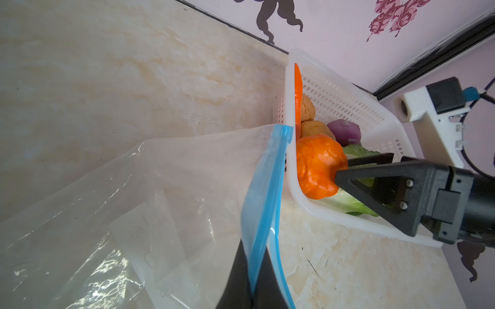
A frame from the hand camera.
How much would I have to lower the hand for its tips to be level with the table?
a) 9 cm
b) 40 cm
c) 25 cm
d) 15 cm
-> d)
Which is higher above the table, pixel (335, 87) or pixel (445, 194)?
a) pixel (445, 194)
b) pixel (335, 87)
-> a)
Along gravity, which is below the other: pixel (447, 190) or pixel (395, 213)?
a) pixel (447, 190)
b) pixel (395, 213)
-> b)
